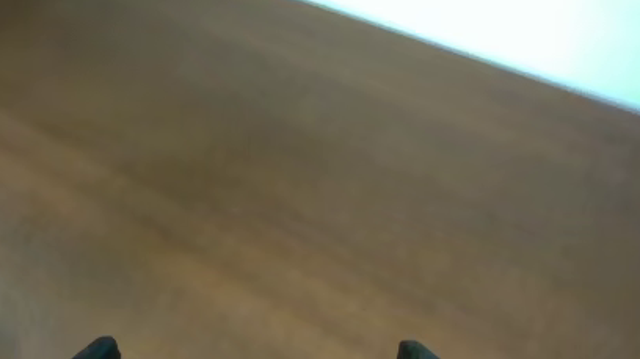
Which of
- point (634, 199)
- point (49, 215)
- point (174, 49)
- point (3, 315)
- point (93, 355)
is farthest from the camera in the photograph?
point (174, 49)

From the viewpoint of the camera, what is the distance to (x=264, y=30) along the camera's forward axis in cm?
76.2

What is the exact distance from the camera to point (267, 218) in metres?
0.549

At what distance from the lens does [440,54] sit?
756 mm

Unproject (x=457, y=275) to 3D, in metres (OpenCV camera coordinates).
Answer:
(0.136, 0.097, 0.529)

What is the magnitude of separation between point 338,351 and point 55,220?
12.84 inches

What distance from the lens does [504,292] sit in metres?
0.523

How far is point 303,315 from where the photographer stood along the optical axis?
0.484 m

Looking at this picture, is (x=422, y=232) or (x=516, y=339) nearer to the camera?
(x=516, y=339)

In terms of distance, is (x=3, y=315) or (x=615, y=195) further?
(x=615, y=195)

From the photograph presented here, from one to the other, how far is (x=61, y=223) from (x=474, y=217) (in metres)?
0.448

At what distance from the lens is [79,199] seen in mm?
541

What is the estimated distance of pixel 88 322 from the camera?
0.456 meters

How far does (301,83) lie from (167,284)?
0.333 metres

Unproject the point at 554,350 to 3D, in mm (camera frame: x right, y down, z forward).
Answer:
(213, 157, 490)

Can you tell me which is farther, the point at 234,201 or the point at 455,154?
the point at 455,154

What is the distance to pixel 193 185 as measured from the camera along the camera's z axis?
1.862 feet

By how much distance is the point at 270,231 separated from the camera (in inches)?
21.24

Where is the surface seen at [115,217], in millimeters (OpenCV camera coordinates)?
(-222, 41, 531)

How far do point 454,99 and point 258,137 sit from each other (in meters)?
0.267

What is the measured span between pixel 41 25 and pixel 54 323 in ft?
1.620

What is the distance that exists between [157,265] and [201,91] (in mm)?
263

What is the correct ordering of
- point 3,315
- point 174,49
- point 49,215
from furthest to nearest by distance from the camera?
point 174,49 → point 49,215 → point 3,315
